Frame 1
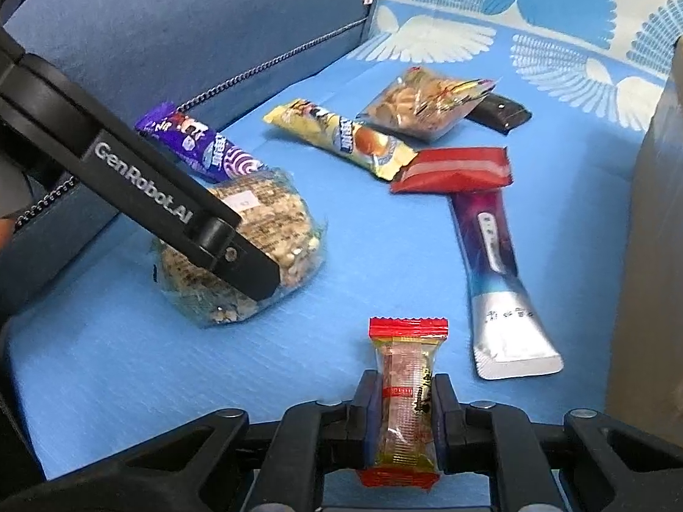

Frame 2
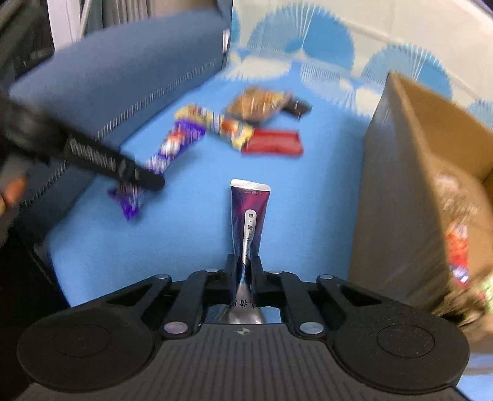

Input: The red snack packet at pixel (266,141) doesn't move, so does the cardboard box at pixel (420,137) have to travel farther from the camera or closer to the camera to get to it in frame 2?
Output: Farther
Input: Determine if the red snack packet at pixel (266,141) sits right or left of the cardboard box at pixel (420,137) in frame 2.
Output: Left
